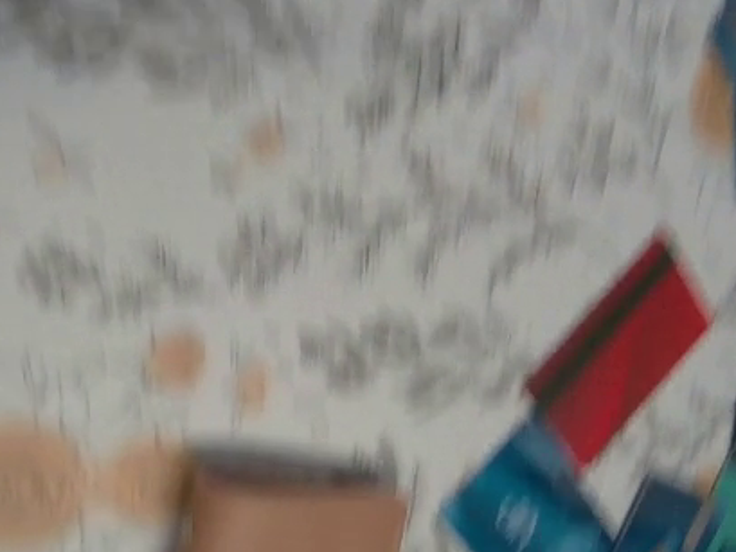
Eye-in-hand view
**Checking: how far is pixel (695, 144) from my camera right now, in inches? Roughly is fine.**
approximately 13 in

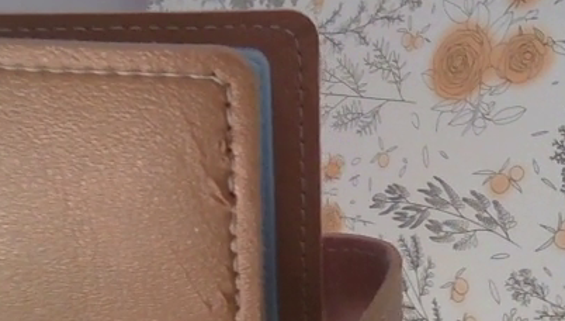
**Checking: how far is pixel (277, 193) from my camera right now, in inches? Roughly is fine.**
approximately 3 in

